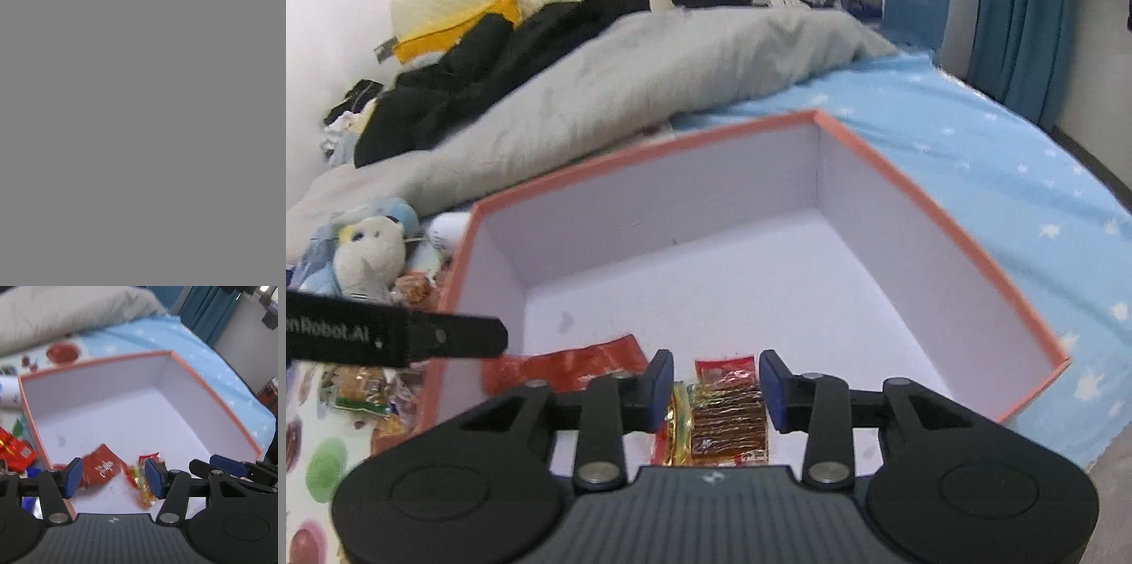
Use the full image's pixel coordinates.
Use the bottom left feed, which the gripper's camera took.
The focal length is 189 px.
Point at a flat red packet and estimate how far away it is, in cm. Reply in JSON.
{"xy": [101, 470], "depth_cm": 30.4}
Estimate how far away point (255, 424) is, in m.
0.537
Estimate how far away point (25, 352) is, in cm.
43.1
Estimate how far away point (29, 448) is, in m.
0.290
